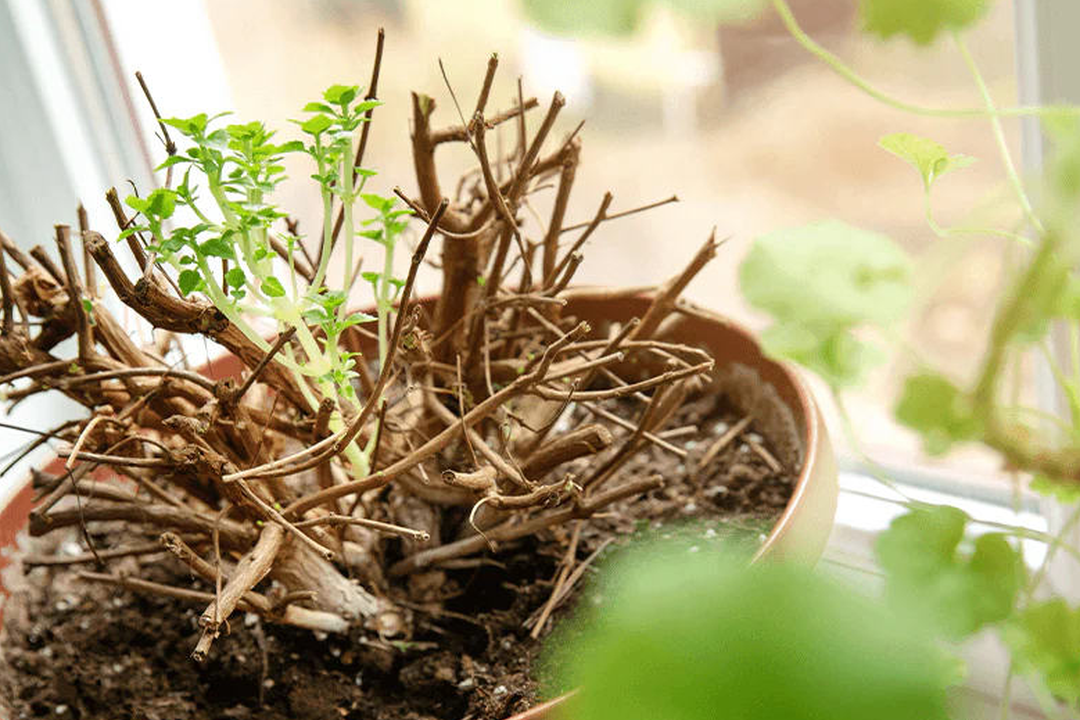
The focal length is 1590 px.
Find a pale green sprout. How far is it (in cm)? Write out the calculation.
Position in the image: (250, 228)
Opposite edges: (219, 117), (366, 472)
Span in the image = sqrt((366 - 219)^2 + (472 - 117)^2) = 384 px
Physical span ≈ 9.2 cm
Distance from the camera = focal length * physical span / span in the image = 1590 * 9.2 / 384 = 38.1 cm
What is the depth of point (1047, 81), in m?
0.433
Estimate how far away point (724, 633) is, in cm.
24.6
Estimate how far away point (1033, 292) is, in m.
0.246
